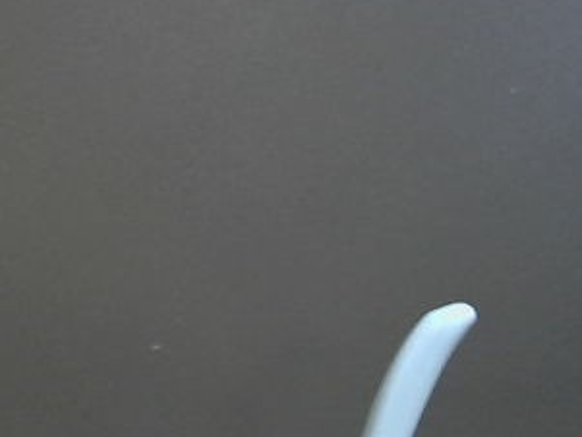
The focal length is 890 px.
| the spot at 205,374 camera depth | 0.278 metres. |
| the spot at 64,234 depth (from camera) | 0.301 metres. |
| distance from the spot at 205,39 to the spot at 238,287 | 0.091 metres. |
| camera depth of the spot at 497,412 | 0.259 metres. |
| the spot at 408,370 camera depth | 0.189 metres. |
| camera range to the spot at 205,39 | 0.313 metres. |
